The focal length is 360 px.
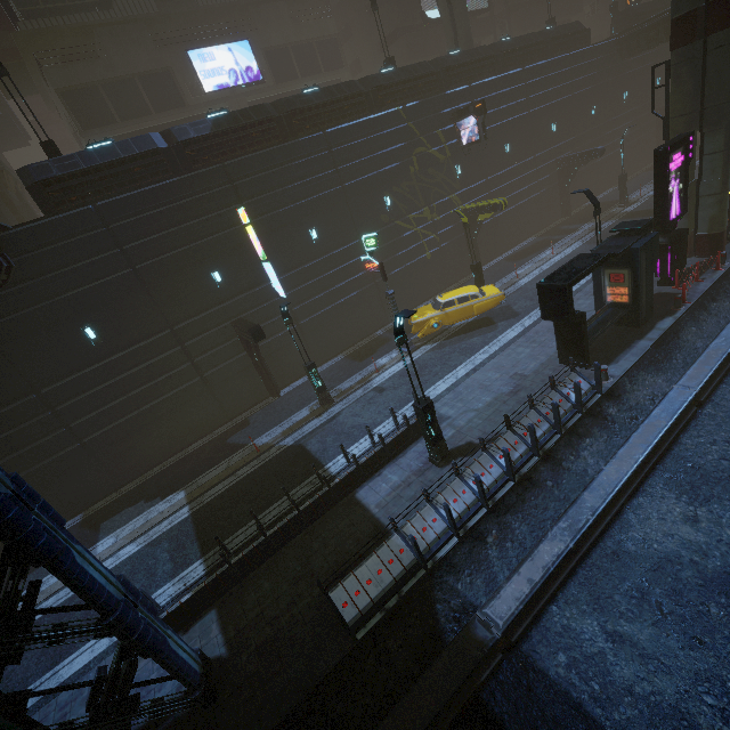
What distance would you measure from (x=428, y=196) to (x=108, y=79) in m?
24.4

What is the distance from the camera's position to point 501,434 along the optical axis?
12570mm

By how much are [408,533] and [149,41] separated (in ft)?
122

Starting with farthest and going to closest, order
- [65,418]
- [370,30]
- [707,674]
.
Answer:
[370,30]
[65,418]
[707,674]

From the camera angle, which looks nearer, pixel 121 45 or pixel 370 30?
pixel 121 45

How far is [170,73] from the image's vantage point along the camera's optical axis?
28.1 meters

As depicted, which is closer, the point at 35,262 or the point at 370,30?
the point at 35,262

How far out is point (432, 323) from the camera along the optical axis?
1956 centimetres

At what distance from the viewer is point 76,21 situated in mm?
24781

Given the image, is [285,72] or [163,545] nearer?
[163,545]

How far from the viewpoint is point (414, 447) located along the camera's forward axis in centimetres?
1348

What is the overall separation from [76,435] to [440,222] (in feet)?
80.5

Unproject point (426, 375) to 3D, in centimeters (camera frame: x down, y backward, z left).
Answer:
(52, -1758, -294)

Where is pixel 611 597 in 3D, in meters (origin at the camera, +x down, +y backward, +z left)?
(5.37, -8.45, -5.71)

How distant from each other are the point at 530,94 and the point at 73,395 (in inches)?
1420

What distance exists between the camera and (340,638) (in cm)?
866

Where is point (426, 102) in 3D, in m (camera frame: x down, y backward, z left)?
(-16.65, -23.11, -3.86)

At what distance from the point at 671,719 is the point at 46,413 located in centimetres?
2225

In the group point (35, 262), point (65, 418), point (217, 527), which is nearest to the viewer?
point (217, 527)

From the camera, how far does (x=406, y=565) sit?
9305 mm

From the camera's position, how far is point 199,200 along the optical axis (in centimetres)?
1756

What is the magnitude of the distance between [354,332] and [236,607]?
1662cm

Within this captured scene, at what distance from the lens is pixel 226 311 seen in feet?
63.2
